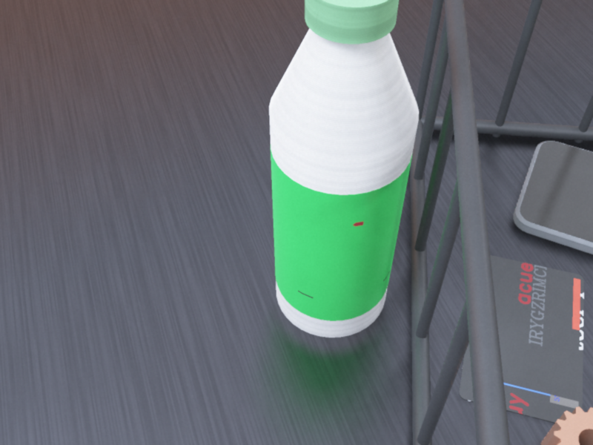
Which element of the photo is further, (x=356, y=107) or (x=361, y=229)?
(x=361, y=229)

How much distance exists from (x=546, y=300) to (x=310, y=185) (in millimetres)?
160

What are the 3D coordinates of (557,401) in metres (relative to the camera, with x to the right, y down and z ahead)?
(0.118, 0.081, 0.301)

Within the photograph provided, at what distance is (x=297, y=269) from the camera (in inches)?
11.42

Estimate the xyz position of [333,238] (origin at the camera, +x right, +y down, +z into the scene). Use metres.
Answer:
(0.015, 0.006, 0.264)

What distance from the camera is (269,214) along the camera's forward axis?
0.373m

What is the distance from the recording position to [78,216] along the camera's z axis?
37.2 centimetres

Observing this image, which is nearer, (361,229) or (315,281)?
(361,229)

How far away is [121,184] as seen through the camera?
1.273ft

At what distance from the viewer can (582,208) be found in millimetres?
366

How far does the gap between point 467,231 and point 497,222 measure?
0.173 meters

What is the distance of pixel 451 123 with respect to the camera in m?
0.278

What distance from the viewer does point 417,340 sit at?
1.021 ft

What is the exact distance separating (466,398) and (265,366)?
0.093m

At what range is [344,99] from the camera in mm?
222

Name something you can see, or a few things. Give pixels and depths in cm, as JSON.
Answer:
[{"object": "bottle", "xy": [340, 166], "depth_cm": 23.4}]

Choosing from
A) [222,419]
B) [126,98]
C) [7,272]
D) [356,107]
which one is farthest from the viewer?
[126,98]

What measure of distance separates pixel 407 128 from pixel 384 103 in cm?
1.6
